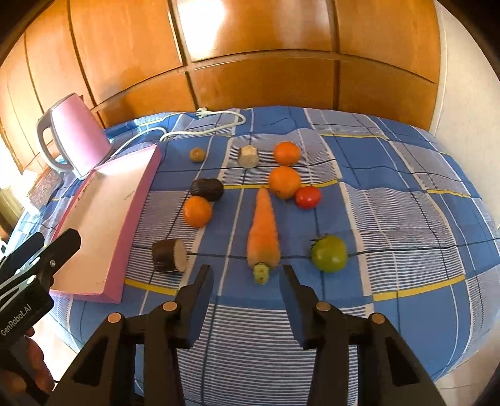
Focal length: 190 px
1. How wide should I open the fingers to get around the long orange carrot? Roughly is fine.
3 centimetres.
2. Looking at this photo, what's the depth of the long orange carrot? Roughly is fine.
17 centimetres.
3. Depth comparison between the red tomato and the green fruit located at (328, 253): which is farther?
The red tomato.
